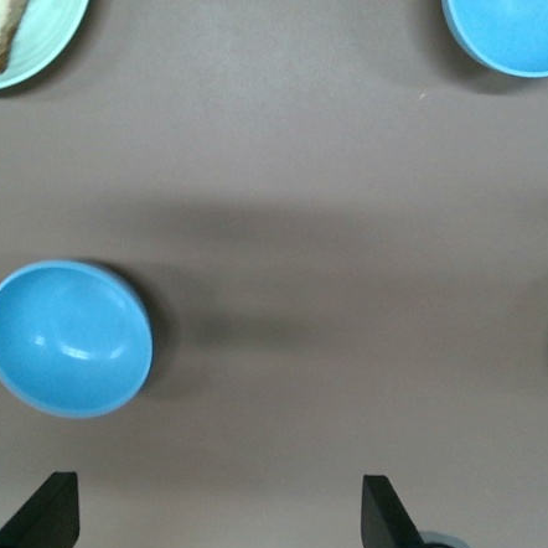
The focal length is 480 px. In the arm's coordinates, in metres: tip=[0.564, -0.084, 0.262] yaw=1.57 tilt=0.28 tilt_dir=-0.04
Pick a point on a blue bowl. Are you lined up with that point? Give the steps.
Blue bowl: pixel (523, 37)
Spot straight below the gripper: (243, 261)
Offset right in the image ≈ 0.209 m
Offset up in the image ≈ 0.166 m
Image right, in the arm's axes = (cos(yaw), sin(yaw)) = (cos(1.57), sin(1.57)) = (0.001, 1.000)
Image up, in the arm's axes = (-sin(yaw), cos(yaw)) = (-1.000, 0.001)
Move = offset right × image right + offset up × image up = 0.209 × (0.001, 1.000) + 0.166 × (-1.000, 0.001) = (-0.166, 0.209) m
Goal = tip + move = (0.564, -0.084) + (-0.166, 0.209) = (0.398, 0.125) m
Length of the move = √((-0.166)² + 0.209²) = 0.267 m
Lined up (within 0.02 m)? 0.267 ≥ 0.02, so no
